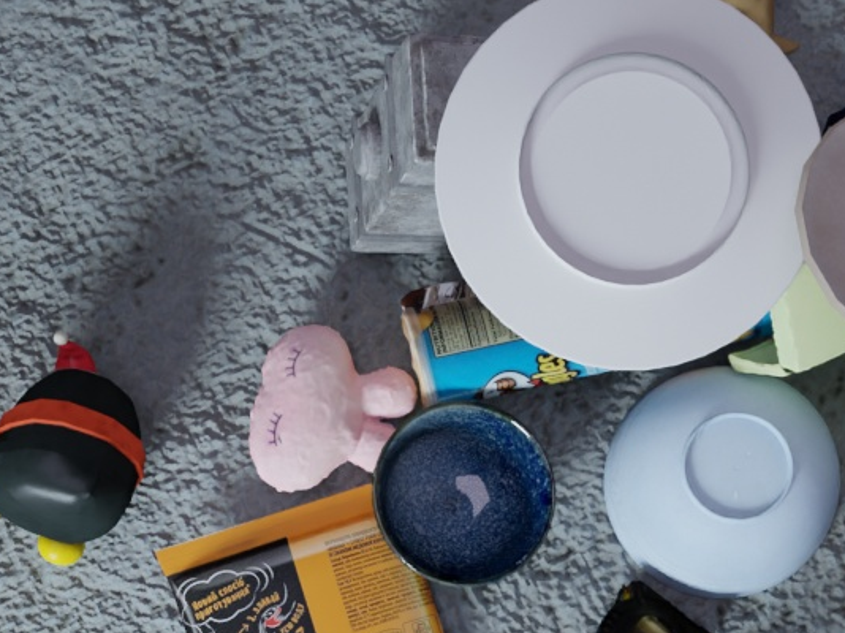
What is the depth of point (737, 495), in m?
0.857
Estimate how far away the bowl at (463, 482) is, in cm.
90.2
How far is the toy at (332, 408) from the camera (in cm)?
92.4
